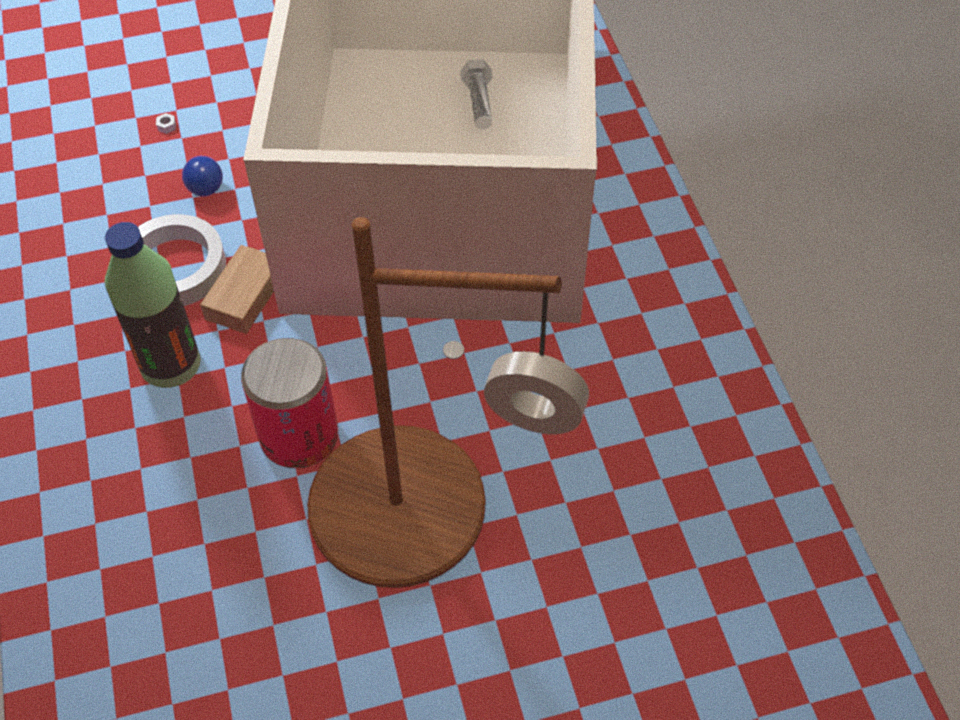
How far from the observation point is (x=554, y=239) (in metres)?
1.123

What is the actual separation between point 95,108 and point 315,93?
0.879ft

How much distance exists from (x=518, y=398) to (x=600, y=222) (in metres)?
0.468

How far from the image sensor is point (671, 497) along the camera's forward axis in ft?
3.659

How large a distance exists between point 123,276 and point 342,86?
0.452 m

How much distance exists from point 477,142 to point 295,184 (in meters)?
0.339

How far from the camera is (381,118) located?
138.5cm

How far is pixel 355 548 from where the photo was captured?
1.073 meters

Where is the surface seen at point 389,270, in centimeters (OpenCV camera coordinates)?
(-6.0, -6.0, 82.4)

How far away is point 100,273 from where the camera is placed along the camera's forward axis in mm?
1265

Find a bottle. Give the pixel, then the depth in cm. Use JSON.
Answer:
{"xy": [150, 309], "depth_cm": 108.6}

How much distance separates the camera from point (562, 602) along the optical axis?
105.8 cm

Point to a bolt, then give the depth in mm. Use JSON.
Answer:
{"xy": [477, 87], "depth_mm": 1378}

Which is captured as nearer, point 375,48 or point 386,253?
point 386,253

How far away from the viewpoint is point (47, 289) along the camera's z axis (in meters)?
1.254

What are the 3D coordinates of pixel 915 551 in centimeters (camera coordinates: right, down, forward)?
(67.1, 29.5, 190.6)

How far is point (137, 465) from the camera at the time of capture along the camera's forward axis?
1.137 metres

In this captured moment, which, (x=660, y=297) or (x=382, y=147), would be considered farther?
(x=382, y=147)

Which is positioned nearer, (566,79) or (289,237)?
(289,237)
